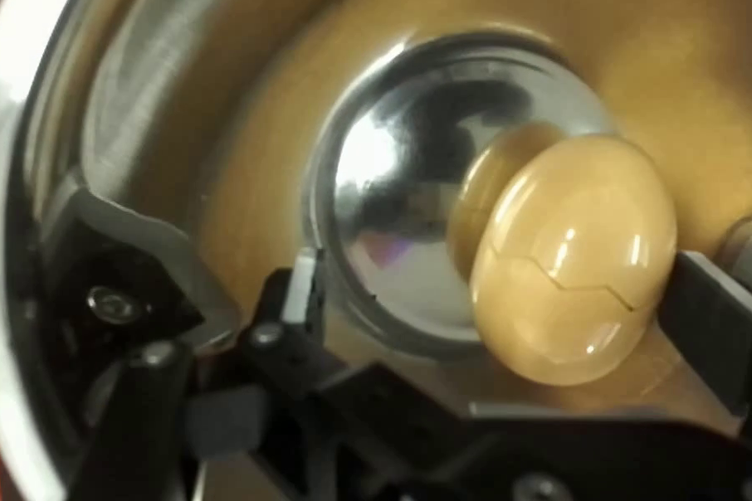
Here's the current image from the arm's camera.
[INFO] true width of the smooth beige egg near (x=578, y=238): 45 millimeters
